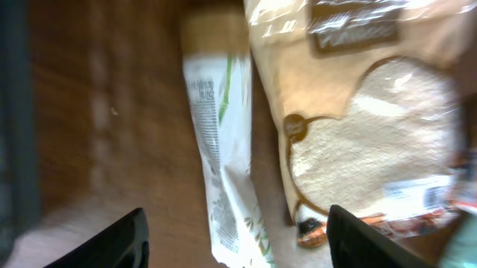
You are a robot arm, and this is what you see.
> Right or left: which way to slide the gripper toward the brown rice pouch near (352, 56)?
right
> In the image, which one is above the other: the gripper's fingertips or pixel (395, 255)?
the gripper's fingertips
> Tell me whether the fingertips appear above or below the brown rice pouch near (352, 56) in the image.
below
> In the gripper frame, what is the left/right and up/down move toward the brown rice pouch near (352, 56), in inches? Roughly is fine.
3 to the right / 2 up
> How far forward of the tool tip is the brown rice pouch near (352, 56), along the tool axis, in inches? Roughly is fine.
5
